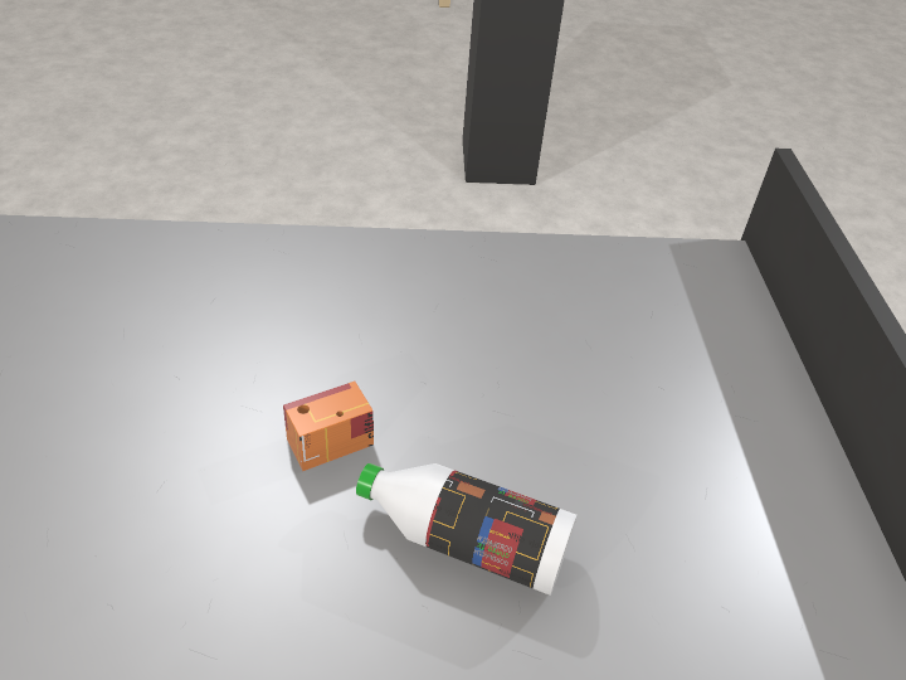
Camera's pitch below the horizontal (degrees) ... 44°
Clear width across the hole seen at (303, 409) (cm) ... 1.1 cm
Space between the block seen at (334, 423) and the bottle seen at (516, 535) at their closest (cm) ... 4.7 cm
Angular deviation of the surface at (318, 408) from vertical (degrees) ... 90°
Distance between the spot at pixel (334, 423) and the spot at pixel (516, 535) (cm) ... 20.0 cm
